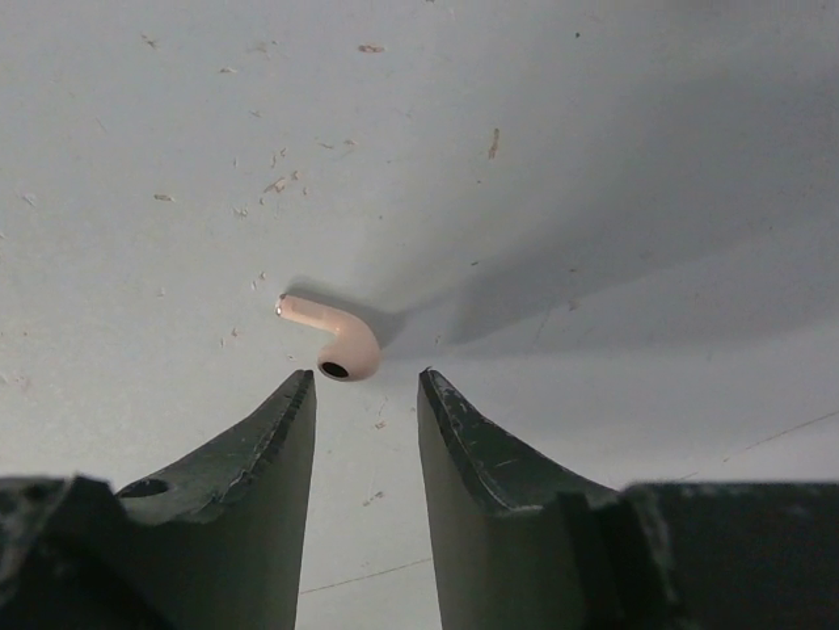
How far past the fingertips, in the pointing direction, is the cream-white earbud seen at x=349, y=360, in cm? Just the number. 0.8
